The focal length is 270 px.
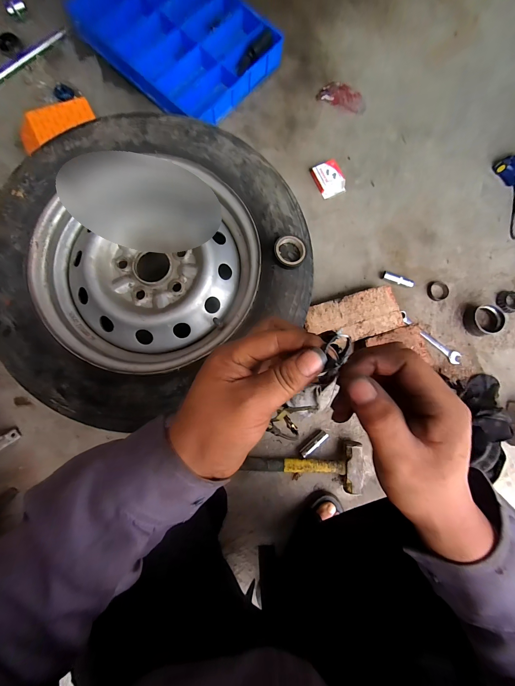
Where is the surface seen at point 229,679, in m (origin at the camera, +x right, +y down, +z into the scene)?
(-0.021, 0.252, 0.202)

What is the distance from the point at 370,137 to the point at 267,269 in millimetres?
579

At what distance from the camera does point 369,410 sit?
6.40 inches

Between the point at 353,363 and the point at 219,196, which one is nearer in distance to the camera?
the point at 353,363

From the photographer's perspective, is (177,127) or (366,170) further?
(366,170)

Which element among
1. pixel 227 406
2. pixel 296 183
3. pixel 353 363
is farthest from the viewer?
pixel 296 183

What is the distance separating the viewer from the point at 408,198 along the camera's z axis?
2.411 feet

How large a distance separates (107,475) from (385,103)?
3.436 ft

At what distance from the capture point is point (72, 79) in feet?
2.356

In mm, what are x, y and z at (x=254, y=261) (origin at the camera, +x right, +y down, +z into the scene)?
(-6, -152, 505)

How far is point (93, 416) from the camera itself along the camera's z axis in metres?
0.451

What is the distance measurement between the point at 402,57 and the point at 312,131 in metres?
0.349

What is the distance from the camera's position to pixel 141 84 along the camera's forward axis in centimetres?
71.5

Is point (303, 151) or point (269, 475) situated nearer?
point (269, 475)

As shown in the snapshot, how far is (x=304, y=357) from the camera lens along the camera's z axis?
0.609 ft

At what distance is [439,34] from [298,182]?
626 millimetres

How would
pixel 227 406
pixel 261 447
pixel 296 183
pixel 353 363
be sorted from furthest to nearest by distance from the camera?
1. pixel 296 183
2. pixel 261 447
3. pixel 353 363
4. pixel 227 406

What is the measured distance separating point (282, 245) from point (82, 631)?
0.514 metres

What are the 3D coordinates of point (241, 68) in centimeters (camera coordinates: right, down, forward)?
(-4.1, -71.1, 70.0)

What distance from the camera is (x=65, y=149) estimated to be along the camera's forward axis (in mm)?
488

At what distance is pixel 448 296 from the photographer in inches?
28.04

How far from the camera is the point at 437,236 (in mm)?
737

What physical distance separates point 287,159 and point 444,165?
0.427 metres
